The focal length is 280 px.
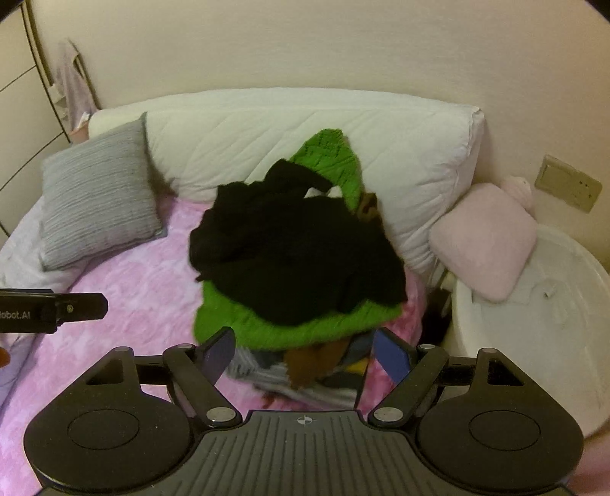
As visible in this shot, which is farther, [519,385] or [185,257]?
[185,257]

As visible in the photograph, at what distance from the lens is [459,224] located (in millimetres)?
414

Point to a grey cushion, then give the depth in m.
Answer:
(99, 194), 0.593 m

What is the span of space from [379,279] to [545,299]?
0.34 m

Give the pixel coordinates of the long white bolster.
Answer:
(305, 133)

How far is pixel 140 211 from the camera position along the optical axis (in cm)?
64.1

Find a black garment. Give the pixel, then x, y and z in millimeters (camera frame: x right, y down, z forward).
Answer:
(305, 248), at (-2, -22, 368)

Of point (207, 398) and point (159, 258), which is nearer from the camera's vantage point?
point (207, 398)

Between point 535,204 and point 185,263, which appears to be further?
point 185,263

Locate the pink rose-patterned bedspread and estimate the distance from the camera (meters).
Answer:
(133, 275), 0.608 meters

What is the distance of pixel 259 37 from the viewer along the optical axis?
1.547ft

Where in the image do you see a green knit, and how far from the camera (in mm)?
(266, 324), 349 mm

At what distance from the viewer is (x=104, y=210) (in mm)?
599

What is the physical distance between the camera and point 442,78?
0.38 metres

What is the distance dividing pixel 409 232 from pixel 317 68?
14.94 inches

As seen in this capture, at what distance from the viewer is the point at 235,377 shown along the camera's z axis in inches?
14.12

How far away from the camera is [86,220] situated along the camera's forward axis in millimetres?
581

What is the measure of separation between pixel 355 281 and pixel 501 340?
262 millimetres

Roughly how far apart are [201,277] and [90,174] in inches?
20.66

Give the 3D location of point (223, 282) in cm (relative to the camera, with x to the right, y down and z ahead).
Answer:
(-11.9, 2.4, 39.5)

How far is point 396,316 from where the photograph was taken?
35.7 cm

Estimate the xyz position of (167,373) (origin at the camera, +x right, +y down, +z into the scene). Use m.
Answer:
(-0.044, 0.034, 0.079)
